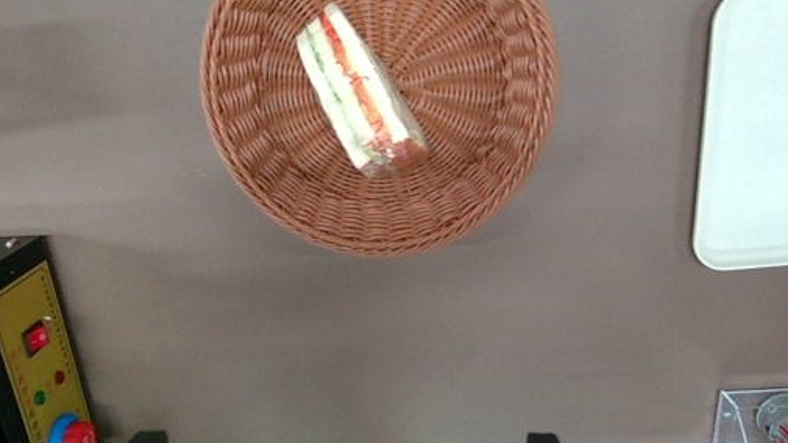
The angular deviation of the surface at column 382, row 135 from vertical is 61°.
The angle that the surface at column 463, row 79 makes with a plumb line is 86°.
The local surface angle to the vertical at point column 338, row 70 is 43°.
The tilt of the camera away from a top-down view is 18°.
